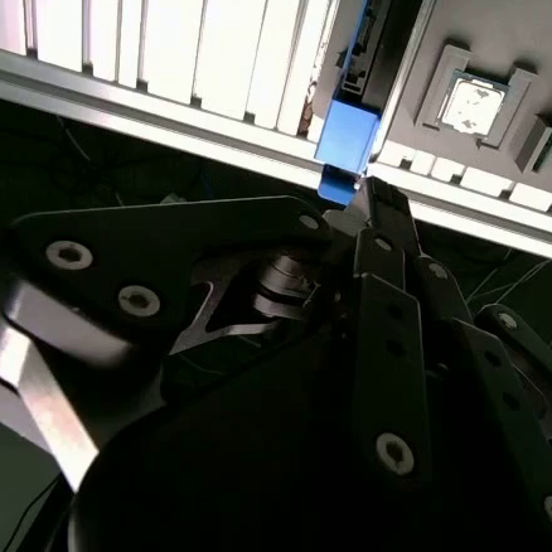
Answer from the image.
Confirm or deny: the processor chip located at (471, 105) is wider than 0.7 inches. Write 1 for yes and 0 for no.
1
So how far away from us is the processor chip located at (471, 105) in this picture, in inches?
12.8
